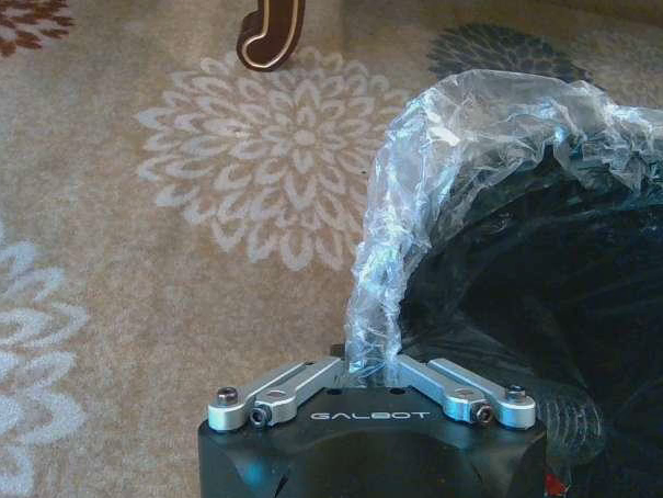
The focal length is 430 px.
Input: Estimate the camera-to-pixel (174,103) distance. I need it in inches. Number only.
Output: 24.5
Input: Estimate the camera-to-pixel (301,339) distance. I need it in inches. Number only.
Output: 18.5
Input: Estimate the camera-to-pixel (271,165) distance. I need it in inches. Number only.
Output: 23.4
